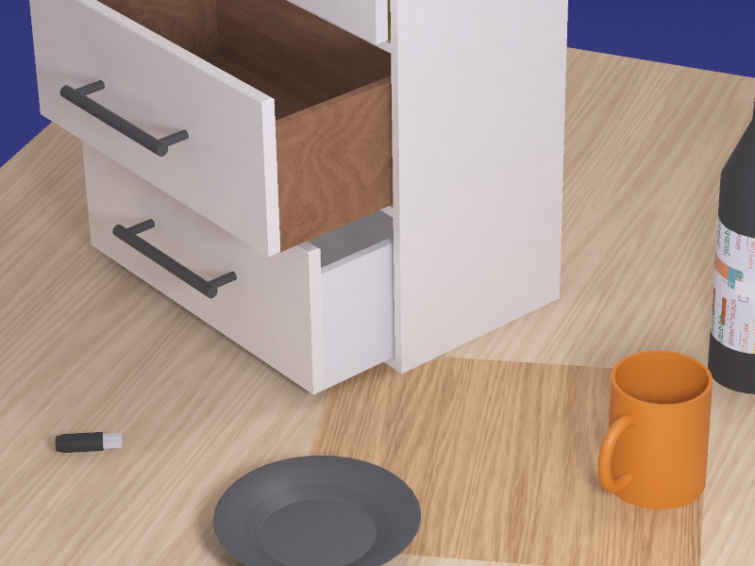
The mug at (x=657, y=430), length end to end?
Around 0.12 m

Need depth of the plug at (x=87, y=441) from the camera.
Around 1.97 m

